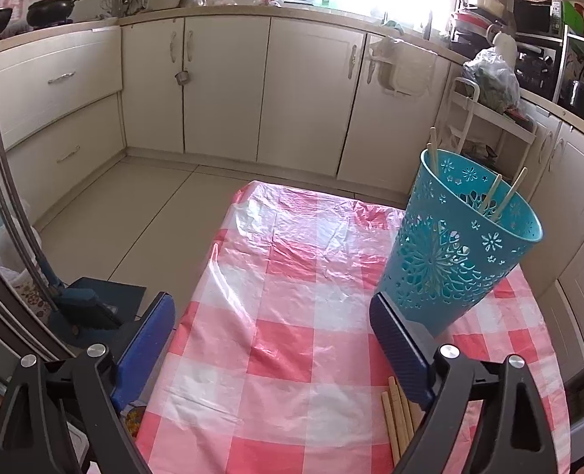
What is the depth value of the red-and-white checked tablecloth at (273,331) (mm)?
about 233 millimeters
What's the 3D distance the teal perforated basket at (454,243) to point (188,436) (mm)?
about 237 millimeters
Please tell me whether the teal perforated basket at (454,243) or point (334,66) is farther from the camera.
point (334,66)
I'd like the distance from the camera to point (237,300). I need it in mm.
about 250 millimeters
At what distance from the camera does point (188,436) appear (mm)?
about 146 millimeters
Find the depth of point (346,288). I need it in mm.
about 286 millimeters
